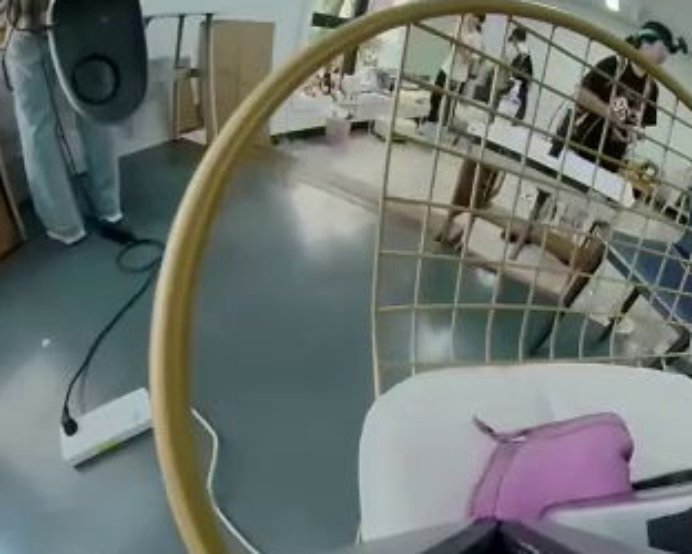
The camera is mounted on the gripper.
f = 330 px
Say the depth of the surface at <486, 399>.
22.7 centimetres
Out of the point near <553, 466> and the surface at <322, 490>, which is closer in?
the point near <553, 466>
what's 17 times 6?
102
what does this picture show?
An indoor room seen past a gold wire-grid frame and a white padded surface with a pinkish-purple item on it, with people and tables in the background.
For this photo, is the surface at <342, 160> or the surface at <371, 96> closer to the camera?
the surface at <342, 160>
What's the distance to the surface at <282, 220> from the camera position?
149.3 centimetres
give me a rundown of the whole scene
A gold-coloured round frame with a wire grid fills much of the view, with a white padded surface below it holding a pinkish-purple item that looks like a pouch. On the grey floor to the left there's a white power strip with a black plug in it, near someone's legs in light blue jeans. In the background people are standing around tables in a bright room.
